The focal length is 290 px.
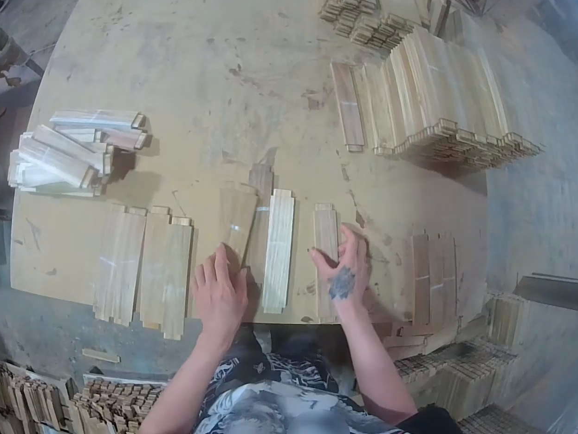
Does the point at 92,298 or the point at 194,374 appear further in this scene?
the point at 92,298

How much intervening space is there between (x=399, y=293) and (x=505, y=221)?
6.224ft

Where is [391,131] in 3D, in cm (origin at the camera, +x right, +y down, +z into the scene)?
(24.3, -19.9, 61.6)

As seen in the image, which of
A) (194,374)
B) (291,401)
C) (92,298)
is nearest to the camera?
(291,401)

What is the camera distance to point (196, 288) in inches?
18.26

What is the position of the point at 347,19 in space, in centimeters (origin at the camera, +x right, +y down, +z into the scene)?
(16.6, -49.7, 58.9)

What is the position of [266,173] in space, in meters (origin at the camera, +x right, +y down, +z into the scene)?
(-0.043, -0.086, 0.563)

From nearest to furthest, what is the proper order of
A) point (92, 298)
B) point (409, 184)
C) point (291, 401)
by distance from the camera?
point (291, 401)
point (92, 298)
point (409, 184)

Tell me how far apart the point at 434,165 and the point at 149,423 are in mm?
796

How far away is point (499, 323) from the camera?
3.911 ft

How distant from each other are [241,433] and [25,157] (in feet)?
2.132

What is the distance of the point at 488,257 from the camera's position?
163.6 cm

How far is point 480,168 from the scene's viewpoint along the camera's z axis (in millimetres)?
689

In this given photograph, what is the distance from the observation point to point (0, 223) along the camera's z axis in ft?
3.319

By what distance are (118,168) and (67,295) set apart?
0.300m

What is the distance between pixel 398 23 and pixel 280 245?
582 millimetres

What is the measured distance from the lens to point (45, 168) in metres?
0.401

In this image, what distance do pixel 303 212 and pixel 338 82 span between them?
323 millimetres

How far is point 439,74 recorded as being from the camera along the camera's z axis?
0.454 metres

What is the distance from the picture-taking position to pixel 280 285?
0.548 metres

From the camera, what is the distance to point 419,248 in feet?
2.038

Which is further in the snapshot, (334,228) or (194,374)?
(334,228)
